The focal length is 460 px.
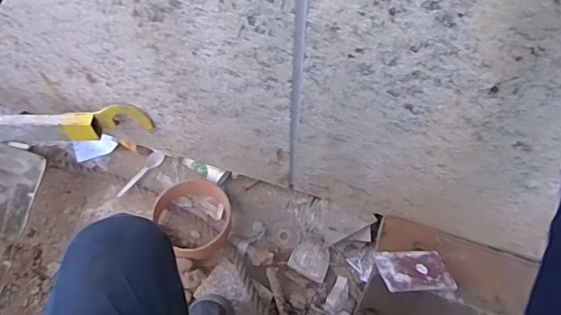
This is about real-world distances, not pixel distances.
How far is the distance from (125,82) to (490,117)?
1.779ft

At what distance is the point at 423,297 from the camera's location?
744 mm

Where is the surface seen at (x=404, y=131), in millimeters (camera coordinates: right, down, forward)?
(167, -35, 625)

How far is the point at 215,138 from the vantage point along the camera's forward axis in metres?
0.822

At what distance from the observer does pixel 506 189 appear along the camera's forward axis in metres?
0.669

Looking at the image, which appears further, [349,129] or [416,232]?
[416,232]

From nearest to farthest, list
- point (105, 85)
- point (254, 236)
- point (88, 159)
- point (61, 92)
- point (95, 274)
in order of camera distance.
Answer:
point (95, 274), point (105, 85), point (61, 92), point (254, 236), point (88, 159)

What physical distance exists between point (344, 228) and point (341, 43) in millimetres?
462

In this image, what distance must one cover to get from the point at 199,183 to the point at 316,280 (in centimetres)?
32.7

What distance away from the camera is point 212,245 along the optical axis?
942 millimetres

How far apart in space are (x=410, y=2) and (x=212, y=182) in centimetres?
66.4

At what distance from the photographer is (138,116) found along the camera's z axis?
0.817 meters

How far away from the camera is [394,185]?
0.776 m

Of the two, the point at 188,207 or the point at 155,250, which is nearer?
the point at 155,250

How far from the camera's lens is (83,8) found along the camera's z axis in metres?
0.603

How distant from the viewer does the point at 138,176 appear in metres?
1.043

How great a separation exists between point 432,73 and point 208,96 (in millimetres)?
339

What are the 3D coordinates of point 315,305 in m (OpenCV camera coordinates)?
(0.066, 0.284, 0.882)

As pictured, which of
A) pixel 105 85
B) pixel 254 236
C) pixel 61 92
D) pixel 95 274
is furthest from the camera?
pixel 254 236

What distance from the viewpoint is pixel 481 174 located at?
2.183ft

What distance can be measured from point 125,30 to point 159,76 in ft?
0.316

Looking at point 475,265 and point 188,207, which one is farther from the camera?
point 188,207

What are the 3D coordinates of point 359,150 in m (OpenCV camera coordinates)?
(0.120, -0.011, 0.704)
